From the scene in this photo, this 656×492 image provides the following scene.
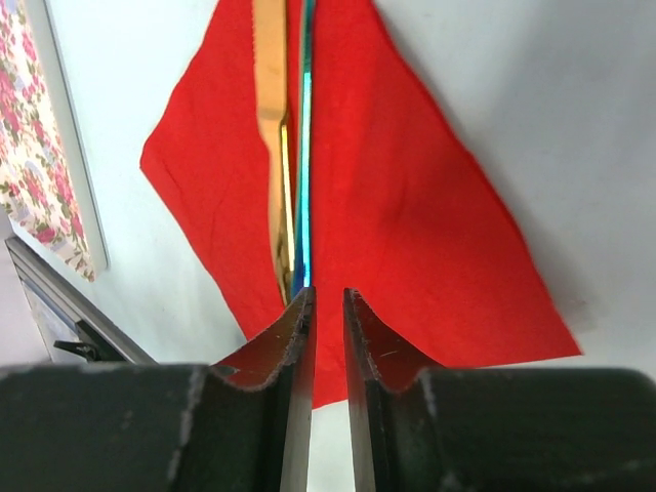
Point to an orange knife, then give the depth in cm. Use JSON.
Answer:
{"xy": [272, 134], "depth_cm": 19.0}

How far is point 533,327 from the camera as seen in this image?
0.153 meters

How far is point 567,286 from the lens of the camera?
141 mm

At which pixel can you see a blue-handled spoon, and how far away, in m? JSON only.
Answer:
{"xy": [305, 154], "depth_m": 0.185}

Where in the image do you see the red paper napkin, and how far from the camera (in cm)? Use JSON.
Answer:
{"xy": [410, 205], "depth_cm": 16.5}

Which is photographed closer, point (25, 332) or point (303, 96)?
point (303, 96)

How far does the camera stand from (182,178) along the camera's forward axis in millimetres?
254

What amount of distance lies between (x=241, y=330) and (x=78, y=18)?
0.233 metres

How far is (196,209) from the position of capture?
25.8 centimetres

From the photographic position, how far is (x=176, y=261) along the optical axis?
30.8 cm

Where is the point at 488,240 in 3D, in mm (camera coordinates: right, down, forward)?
(59, -3, 150)

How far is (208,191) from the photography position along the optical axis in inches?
9.57

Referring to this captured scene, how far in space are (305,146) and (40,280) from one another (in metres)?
0.579

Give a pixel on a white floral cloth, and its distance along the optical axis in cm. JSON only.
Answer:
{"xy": [26, 134], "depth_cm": 38.0}

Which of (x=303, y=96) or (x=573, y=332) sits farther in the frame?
(x=303, y=96)

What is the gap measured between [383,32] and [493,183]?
0.067m

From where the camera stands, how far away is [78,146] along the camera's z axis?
329 millimetres

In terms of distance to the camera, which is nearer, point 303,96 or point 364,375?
point 364,375

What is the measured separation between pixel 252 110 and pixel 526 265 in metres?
0.142

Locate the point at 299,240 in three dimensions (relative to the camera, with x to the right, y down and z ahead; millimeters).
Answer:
(-17, -4, 208)

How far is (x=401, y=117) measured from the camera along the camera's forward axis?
0.498 feet
